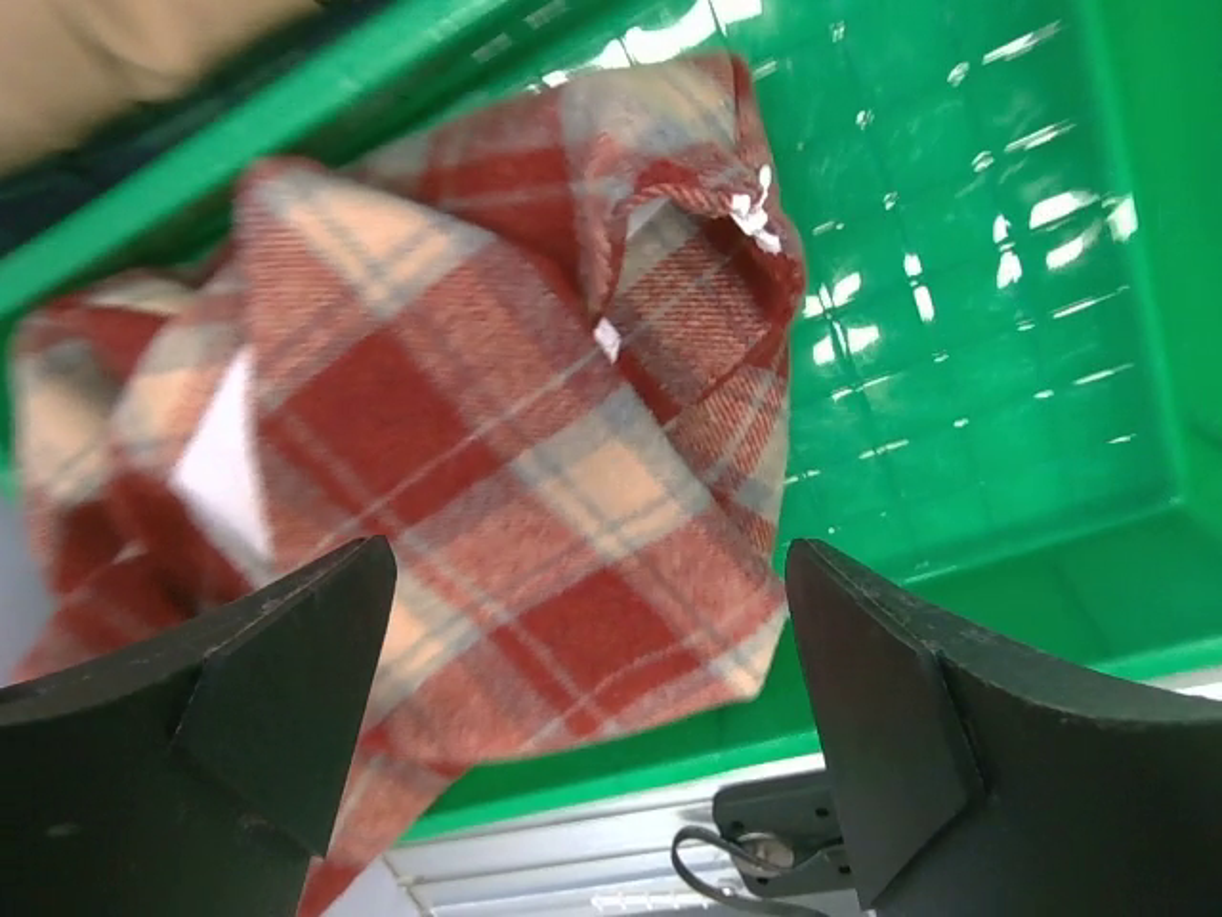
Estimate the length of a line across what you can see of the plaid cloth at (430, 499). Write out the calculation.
Actual size ≈ 24.3 cm
Opposite edges: (60, 600), (786, 403)
Size in pixels = sqrt((786 - 60)^2 + (600 - 403)^2) = 752 px
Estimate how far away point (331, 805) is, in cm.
12.0
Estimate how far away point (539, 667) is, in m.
0.235
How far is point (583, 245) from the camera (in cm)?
18.2
